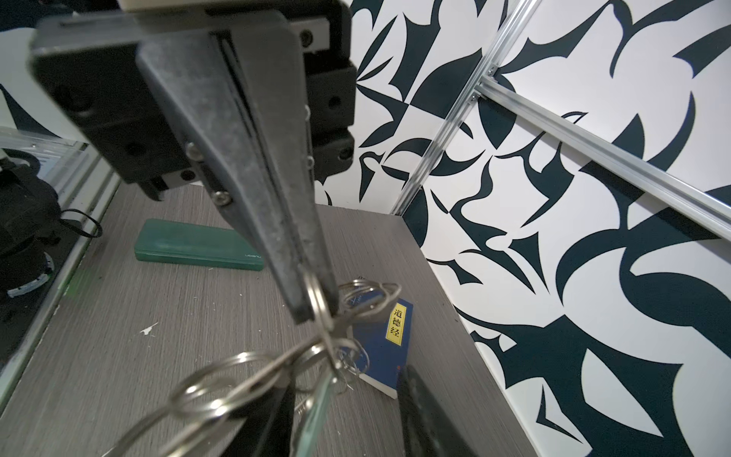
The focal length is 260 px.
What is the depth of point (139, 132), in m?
0.089
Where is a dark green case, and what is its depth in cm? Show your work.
Location: (168, 242)
Opposite edges: (198, 265), (201, 225)
Size in the image = sqrt((201 - 198)^2 + (265 - 225)^2) = 40 px
True size: about 7.1 cm
Depth = focal length * true size / size in the image = 260 * 7.1 / 40 = 46.1 cm
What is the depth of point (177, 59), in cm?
6.9
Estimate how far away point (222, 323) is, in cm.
39.0
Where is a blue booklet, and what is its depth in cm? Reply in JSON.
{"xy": [382, 337], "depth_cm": 47.0}
